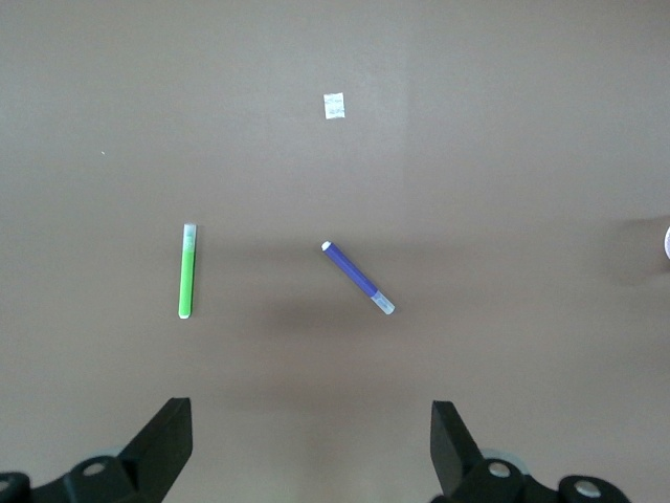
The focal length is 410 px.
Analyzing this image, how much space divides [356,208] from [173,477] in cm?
43.1

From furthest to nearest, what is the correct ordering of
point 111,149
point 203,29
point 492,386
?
1. point 492,386
2. point 111,149
3. point 203,29

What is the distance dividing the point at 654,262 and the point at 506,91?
0.312m

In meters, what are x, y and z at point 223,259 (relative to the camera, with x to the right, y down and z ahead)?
(-0.156, 0.005, 0.551)

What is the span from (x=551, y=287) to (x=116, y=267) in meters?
0.599

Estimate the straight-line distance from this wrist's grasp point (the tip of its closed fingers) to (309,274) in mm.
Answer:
394

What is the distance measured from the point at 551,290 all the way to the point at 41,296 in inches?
27.97

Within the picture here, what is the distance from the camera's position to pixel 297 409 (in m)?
0.600

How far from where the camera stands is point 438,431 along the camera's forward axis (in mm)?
141

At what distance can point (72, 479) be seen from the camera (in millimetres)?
100

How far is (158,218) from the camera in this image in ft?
1.770

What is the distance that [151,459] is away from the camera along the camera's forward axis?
118 mm

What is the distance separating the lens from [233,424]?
0.607 metres

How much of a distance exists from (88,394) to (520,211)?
0.670 metres

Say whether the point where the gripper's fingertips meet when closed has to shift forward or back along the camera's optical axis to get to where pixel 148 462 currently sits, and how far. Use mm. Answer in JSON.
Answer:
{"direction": "back", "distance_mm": 47}

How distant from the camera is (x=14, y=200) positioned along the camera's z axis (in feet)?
1.757

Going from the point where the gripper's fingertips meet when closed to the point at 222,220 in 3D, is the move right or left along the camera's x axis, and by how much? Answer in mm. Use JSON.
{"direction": "left", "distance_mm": 144}

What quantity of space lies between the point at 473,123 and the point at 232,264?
1.197 feet

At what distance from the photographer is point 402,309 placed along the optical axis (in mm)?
565

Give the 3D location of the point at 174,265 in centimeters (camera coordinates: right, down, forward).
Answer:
(-22.4, 1.3, 55.4)

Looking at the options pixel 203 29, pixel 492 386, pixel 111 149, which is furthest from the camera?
pixel 492 386

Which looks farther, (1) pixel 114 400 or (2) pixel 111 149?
(1) pixel 114 400

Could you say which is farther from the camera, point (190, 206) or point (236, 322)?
point (236, 322)

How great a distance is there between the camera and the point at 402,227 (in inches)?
21.28

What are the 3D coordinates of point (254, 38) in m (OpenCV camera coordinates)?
(-0.102, -0.265, 0.491)

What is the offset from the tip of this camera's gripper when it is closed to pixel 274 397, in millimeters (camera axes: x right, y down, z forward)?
(-83, 146, 432)

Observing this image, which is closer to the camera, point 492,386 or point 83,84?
point 83,84
